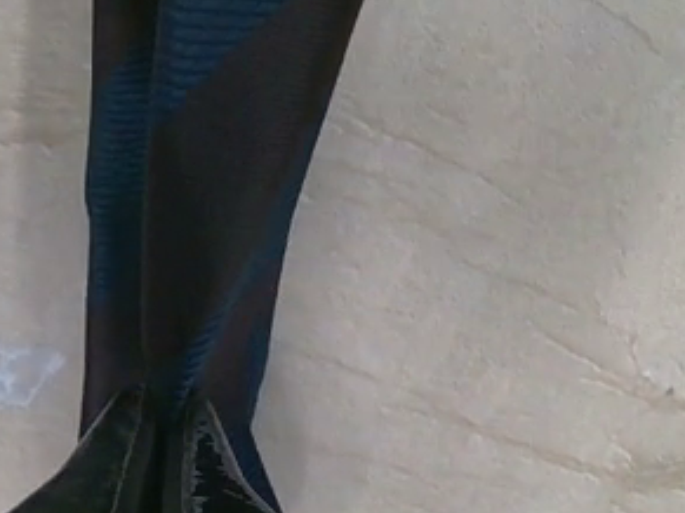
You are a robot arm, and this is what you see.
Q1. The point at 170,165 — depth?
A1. about 135 millimeters

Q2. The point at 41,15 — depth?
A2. about 140 millimeters

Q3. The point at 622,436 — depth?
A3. about 219 millimeters

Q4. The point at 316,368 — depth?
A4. about 190 millimeters

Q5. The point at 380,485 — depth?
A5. about 213 millimeters

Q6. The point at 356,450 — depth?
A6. about 205 millimeters

